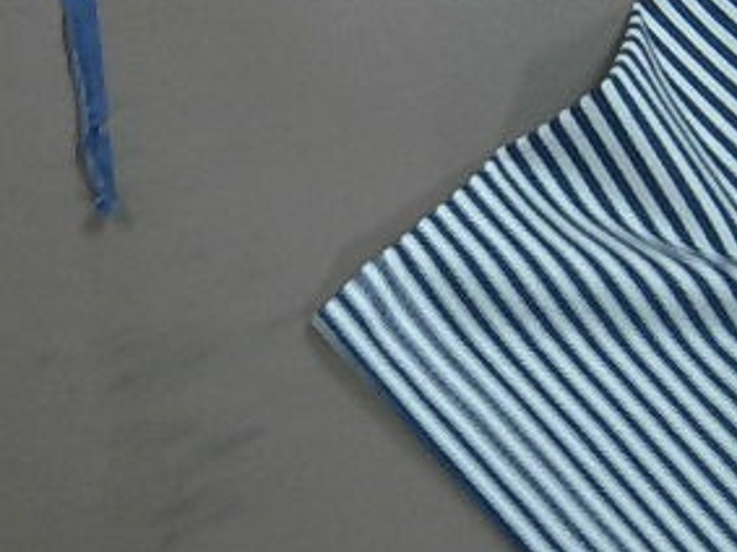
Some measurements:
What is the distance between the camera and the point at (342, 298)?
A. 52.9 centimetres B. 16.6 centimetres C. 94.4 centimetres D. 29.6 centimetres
D.
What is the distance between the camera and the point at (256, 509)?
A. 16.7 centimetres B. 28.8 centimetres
B.
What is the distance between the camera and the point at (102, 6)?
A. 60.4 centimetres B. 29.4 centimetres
B.
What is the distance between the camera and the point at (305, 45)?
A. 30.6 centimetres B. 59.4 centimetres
A.
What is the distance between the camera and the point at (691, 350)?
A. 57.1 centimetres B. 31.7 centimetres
B.
